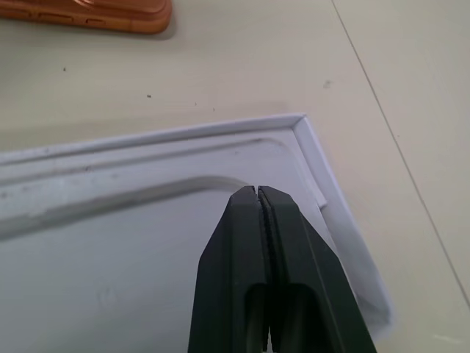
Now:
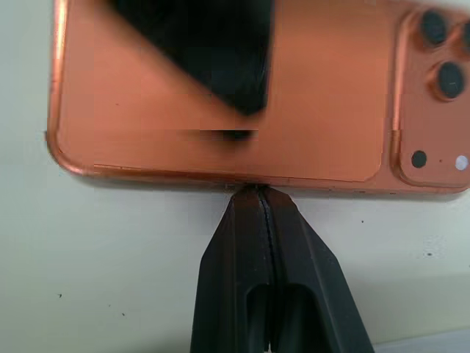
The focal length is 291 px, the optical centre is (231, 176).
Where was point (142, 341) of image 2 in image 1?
out of view
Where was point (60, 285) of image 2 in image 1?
out of view
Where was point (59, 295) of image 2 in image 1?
out of view
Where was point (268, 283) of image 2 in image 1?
on the gripper
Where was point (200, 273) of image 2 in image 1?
on the gripper
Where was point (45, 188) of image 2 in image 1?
out of view
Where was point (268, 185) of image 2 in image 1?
on the gripper
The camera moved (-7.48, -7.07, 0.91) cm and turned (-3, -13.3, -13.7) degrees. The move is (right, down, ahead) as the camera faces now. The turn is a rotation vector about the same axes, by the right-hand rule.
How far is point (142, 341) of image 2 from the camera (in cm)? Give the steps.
Same point in image 1: out of view, so can't triangulate
Depth ≈ 8.9 cm
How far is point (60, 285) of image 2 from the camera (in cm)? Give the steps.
Same point in image 1: out of view, so can't triangulate
Depth ≈ 8.7 cm
